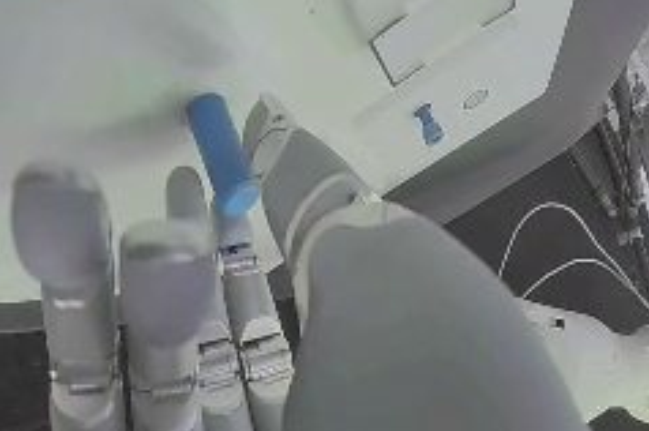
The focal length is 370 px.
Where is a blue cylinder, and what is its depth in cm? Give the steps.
Location: (235, 186)
Endpoints: (202, 96), (245, 214)
Span in the image = sqrt((245 - 202)^2 + (214 - 96)^2) = 126 px
Actual span: about 4.6 cm
Distance from the camera = focal length * actual span / span in the image = 370 * 4.6 / 126 = 13.5 cm
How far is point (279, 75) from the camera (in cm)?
15.7
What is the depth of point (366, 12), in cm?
12.7
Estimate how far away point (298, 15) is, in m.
0.131
